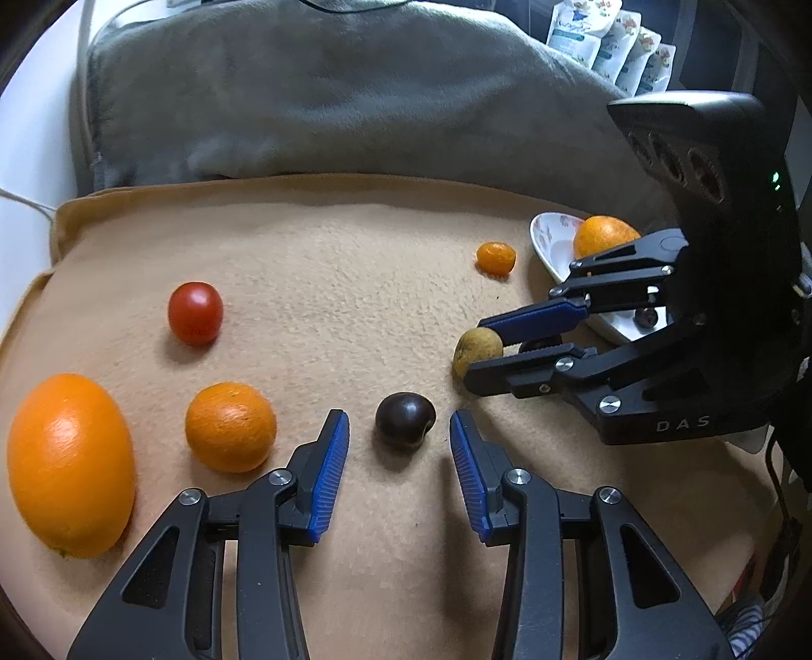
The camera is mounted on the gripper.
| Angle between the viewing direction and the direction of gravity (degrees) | 41 |
